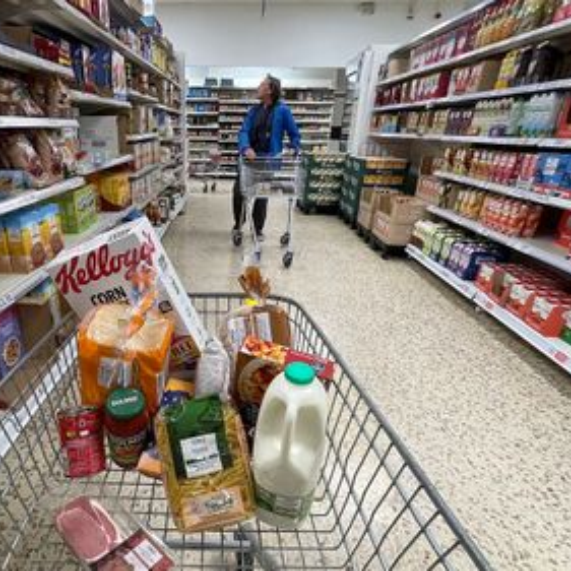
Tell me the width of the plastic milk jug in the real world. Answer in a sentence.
The real width of the plastic milk jug is roughly 100 mm.
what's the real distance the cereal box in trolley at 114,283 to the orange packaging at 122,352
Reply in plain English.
Straight-line distance, the cereal box in trolley at 114,283 to the orange packaging at 122,352: 136 mm.
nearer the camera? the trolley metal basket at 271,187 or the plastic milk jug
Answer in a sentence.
Of the two, the trolley metal basket at 271,187 and the plastic milk jug, the one nearest the camera is the plastic milk jug.
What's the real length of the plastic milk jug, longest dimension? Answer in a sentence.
Judging from the image, the plastic milk jug is about 229 mm long.
